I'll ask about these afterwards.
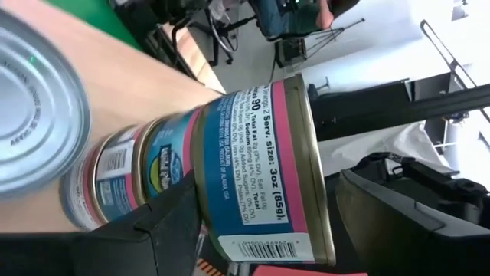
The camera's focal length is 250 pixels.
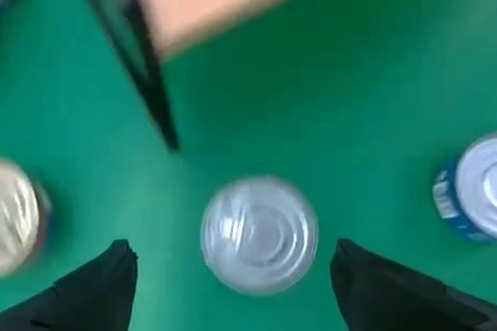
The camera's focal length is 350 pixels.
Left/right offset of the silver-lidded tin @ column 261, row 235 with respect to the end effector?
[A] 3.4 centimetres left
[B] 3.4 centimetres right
B

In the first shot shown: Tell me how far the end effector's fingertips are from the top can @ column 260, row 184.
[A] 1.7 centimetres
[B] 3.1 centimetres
A

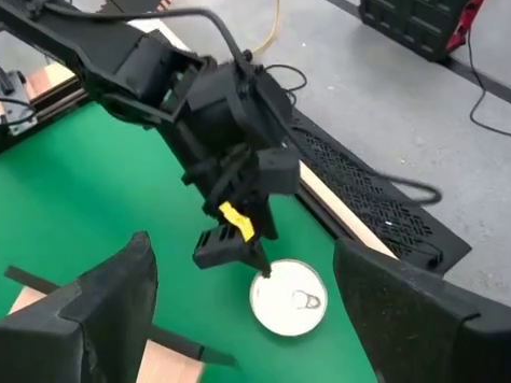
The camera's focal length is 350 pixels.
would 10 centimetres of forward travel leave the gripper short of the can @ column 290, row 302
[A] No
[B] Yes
B

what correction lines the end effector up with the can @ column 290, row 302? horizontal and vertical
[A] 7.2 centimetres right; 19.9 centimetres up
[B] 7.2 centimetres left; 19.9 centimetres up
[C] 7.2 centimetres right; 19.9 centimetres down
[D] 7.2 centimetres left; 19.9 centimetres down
C

